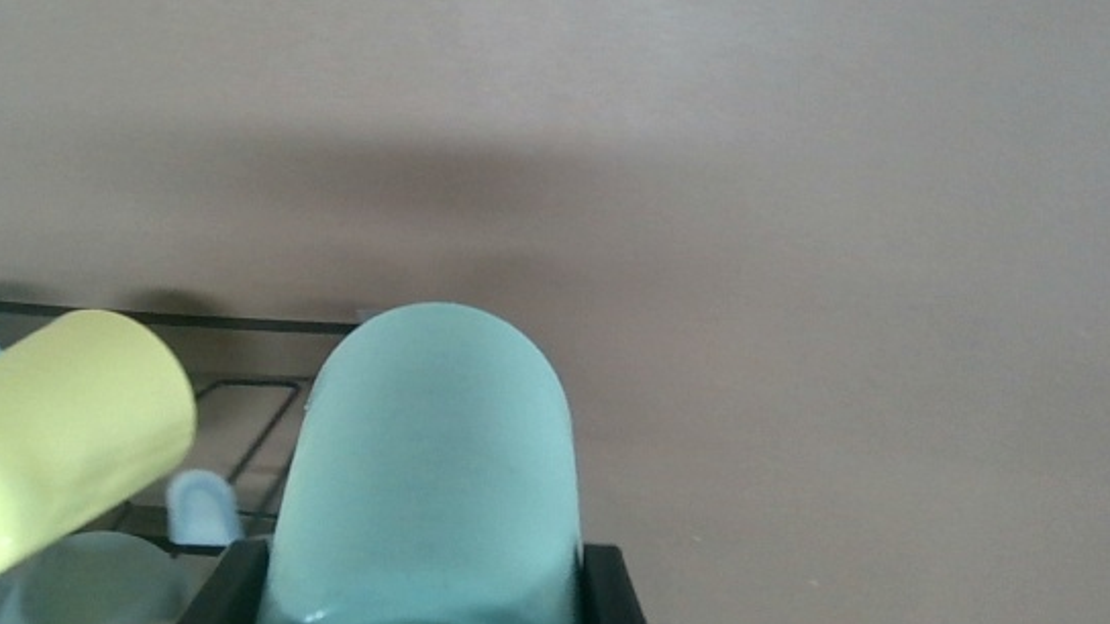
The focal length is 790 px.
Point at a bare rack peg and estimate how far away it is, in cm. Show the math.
Pixel: (196, 506)
Edges: (205, 470), (205, 545)
Size in the image = 545 - 470 = 75 px
Actual size ≈ 3.4 cm
Distance = focal length · actual size / size in the image = 790 · 3.4 / 75 = 35.8 cm
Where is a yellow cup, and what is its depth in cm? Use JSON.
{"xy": [31, 441], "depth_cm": 24.6}
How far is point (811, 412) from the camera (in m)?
0.39
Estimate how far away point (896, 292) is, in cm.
37.3
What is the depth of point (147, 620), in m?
0.31
